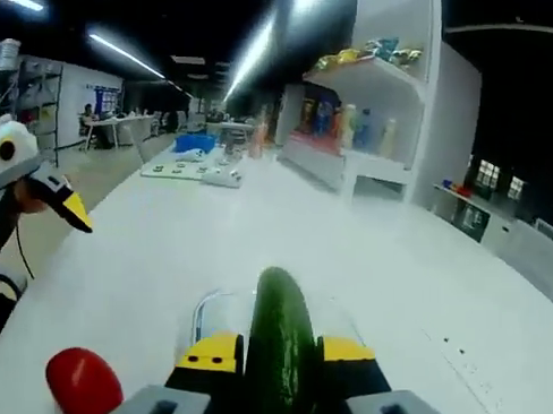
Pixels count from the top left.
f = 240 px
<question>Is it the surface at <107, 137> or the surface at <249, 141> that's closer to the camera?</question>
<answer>The surface at <249, 141>.</answer>
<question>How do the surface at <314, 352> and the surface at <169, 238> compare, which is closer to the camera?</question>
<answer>The surface at <314, 352>.</answer>
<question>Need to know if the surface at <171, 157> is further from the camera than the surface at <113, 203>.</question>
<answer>Yep.</answer>
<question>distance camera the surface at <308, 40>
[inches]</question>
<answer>Approx. 148.0 inches.</answer>
